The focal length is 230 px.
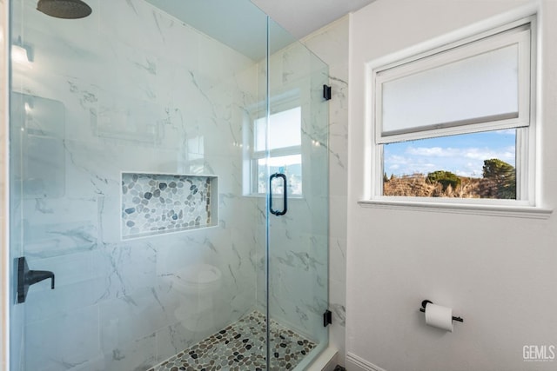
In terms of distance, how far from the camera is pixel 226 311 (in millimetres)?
2039

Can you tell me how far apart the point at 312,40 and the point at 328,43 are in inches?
6.9

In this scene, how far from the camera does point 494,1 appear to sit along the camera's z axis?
1176mm

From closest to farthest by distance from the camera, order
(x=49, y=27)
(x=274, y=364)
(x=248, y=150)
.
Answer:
(x=49, y=27) < (x=274, y=364) < (x=248, y=150)

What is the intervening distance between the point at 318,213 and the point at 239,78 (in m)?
1.36

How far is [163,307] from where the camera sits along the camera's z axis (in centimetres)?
169

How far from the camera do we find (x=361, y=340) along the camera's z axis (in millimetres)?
1646

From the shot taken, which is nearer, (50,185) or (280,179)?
(50,185)

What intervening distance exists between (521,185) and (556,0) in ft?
2.73

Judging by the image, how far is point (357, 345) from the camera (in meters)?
1.67

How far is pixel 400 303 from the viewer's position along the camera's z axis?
1477 mm

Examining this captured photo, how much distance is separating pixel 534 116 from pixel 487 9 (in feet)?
1.97

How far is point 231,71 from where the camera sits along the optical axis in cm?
202

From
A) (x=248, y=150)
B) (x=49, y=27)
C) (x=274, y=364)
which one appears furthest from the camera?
(x=248, y=150)

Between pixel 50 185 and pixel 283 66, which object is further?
pixel 283 66

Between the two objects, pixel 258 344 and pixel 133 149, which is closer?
pixel 133 149

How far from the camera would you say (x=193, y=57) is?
1799 mm

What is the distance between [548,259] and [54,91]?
8.37 ft

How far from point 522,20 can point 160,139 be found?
7.12 ft

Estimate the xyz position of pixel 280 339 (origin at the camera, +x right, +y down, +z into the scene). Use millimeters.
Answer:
(16, 1119, 1691)

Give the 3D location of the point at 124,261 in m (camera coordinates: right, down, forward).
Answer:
(-1.01, 0.50, 1.52)

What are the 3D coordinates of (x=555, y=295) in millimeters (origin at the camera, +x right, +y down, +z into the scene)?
(1238, 494, 1040)

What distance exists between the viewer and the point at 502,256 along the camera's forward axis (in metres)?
1.16
